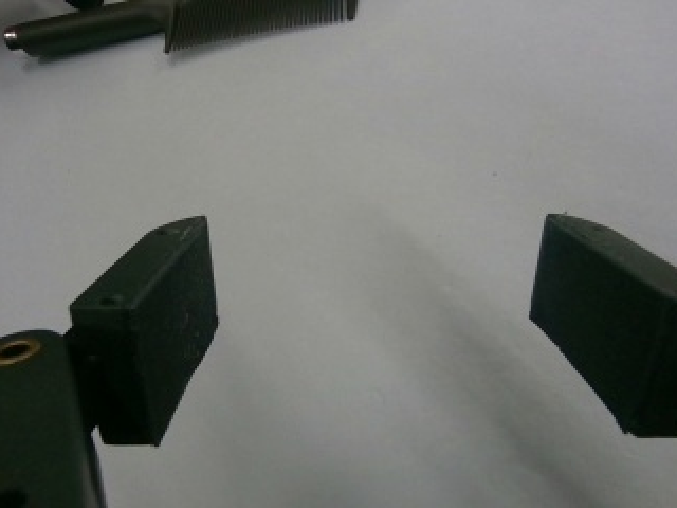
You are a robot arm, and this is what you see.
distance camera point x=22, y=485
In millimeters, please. 48 mm
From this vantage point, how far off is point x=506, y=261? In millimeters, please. 149 mm
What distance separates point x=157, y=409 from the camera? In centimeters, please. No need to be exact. 8 cm
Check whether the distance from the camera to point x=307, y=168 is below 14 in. yes
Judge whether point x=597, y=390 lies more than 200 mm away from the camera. no
